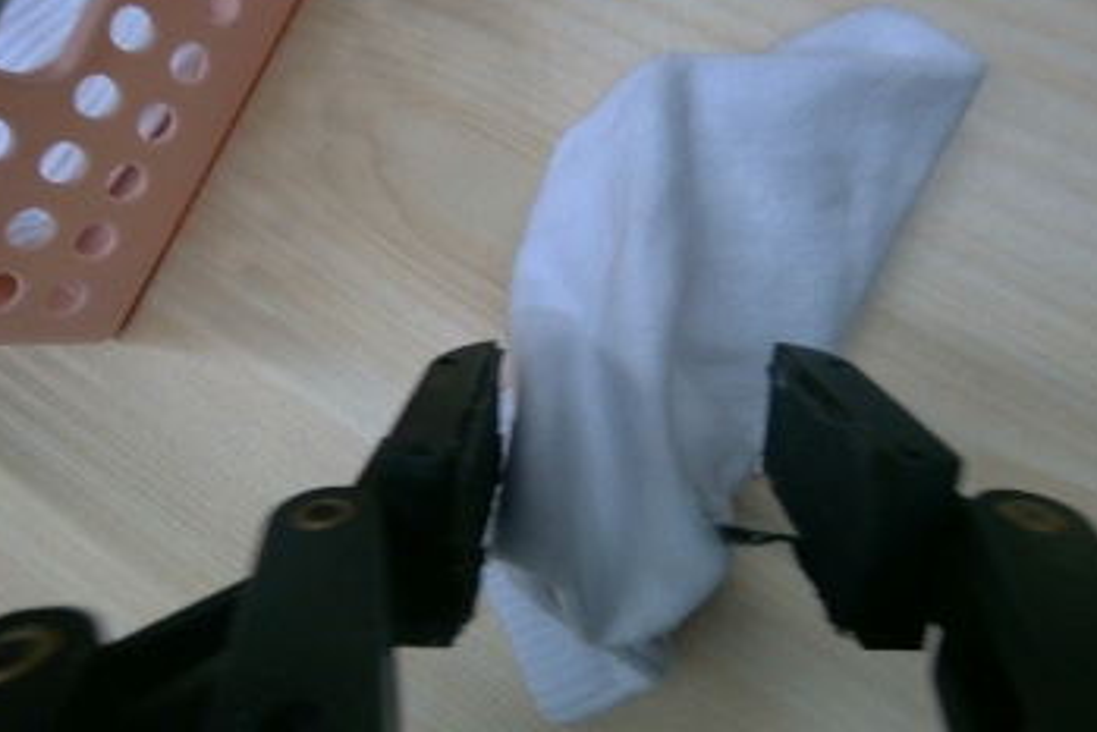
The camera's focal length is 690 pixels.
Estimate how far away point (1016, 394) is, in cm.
13.9
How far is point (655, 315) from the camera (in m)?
0.103
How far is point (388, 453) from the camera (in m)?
0.072
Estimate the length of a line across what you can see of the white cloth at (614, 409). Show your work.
Real size ≈ 13.5 cm
Endpoints: (503, 623), (811, 32)
Size in pixels = sqrt((811 - 503)^2 + (623 - 32)^2) = 666 px
